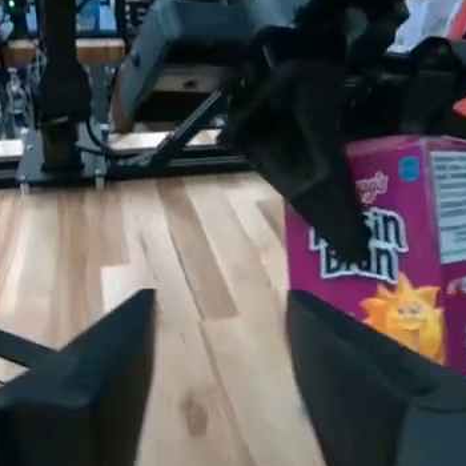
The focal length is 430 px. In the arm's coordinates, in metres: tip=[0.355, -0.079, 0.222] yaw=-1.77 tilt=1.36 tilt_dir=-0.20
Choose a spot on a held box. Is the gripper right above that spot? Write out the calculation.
Held box: at (418, 266)
Where the gripper would land: below the image
Gap right in the image ≈ 0.071 m
Gap up in the image ≈ 0.040 m
Image right, in the arm's axes = (cos(yaw), sin(yaw)) = (cos(-1.77), sin(-1.77)) = (-0.198, -0.980)
Image up, in the arm's axes = (-sin(yaw), cos(yaw)) = (0.980, -0.198)
Move = gap right × image right + gap up × image up = 0.071 × (-0.198, -0.980) + 0.040 × (0.980, -0.198) = (0.025, -0.077) m
Target = tip + move = (0.355, -0.079) + (0.025, -0.077) = (0.380, -0.156) m
Distance to move = √(0.025² + (-0.077)²) = 0.081 m
Lined up (within 0.02 m)? 0.081 ≥ 0.02, so no
